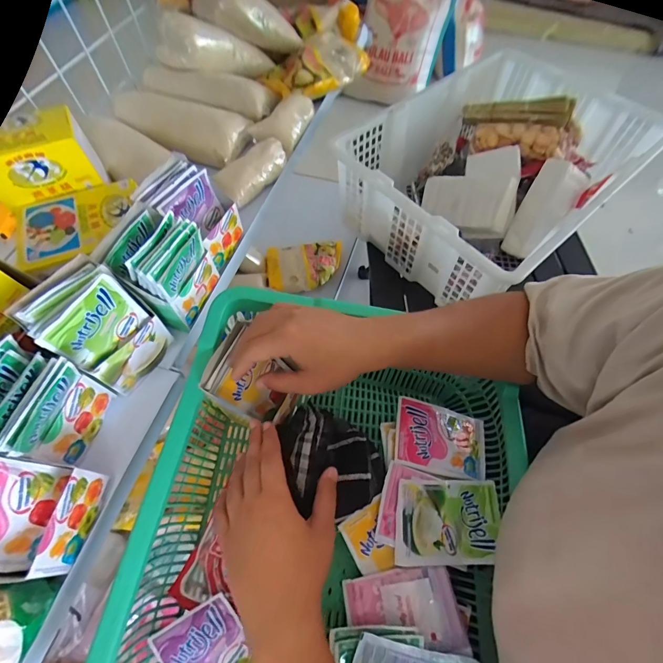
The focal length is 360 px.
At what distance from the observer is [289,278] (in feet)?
3.106

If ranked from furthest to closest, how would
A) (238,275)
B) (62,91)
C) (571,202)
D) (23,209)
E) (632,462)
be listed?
(238,275), (571,202), (62,91), (23,209), (632,462)

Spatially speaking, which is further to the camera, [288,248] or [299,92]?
[288,248]

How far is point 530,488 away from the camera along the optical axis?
0.943 ft

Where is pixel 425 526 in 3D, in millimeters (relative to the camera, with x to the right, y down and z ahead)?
(96, 199, 367)

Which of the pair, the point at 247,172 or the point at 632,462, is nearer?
the point at 632,462

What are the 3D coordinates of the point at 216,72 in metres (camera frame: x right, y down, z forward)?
(-0.196, -0.443, 0.616)

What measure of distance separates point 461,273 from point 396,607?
0.399 metres

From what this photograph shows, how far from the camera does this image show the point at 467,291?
1.712 feet

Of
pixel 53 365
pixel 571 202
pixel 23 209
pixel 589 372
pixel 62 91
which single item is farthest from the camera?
pixel 571 202

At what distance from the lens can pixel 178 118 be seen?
563 millimetres

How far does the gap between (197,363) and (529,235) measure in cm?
55.6

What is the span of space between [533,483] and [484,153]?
0.570 meters

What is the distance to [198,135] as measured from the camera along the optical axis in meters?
0.564

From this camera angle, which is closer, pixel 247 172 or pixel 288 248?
pixel 247 172

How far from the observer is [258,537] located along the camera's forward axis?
26.6 cm

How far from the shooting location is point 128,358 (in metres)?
0.374

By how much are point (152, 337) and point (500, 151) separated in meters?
0.633

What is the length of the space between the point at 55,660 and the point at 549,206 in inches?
41.60

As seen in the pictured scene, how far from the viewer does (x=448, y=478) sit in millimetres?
396

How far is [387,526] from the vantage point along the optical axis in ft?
1.191

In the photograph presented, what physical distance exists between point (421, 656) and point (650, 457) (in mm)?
260

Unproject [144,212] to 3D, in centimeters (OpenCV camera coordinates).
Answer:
(-20.5, -13.1, 39.6)
